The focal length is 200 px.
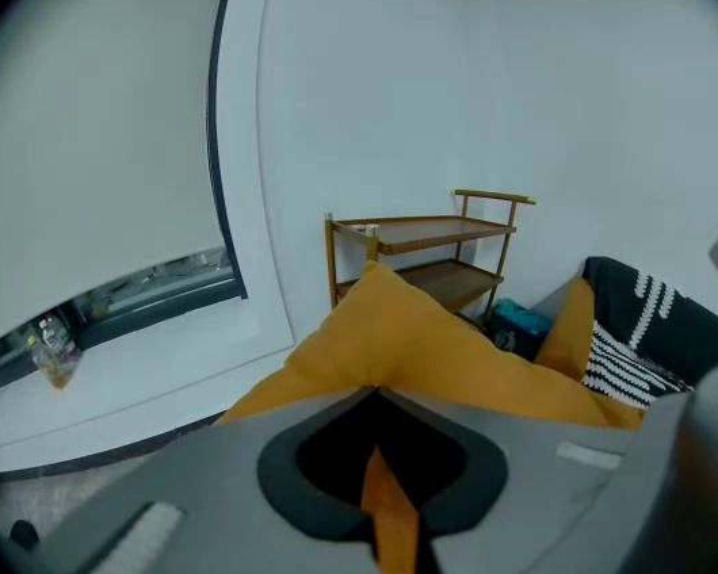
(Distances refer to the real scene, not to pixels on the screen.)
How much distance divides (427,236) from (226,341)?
0.694 m

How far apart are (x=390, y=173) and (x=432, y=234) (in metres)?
0.337

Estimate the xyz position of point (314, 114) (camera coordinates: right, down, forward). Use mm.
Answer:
(-130, -474, 468)

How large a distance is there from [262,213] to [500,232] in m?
0.760

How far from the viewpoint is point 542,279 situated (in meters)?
0.748

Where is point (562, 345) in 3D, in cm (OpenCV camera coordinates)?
(42.6, 12.3, 30.2)

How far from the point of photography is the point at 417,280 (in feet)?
2.591

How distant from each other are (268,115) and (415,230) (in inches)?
19.37

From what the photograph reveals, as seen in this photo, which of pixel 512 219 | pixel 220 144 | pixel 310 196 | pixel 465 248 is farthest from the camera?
pixel 465 248

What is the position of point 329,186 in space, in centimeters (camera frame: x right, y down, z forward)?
(-9.0, -30.0, 57.7)

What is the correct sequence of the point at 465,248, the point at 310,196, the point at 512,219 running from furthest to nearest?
the point at 465,248
the point at 512,219
the point at 310,196

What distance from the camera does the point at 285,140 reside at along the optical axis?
1.519ft

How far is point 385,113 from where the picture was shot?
0.556m

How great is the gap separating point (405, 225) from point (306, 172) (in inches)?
13.13

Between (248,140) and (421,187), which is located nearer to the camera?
(248,140)

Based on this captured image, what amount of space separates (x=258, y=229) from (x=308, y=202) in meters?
0.159

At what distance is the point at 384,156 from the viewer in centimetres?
62.2

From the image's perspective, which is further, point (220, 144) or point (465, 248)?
point (465, 248)

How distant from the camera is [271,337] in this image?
652mm

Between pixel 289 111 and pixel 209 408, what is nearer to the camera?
pixel 289 111

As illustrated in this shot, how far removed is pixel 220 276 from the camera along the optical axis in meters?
0.660

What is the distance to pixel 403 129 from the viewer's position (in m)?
0.611

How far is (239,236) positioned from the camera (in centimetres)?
49.0
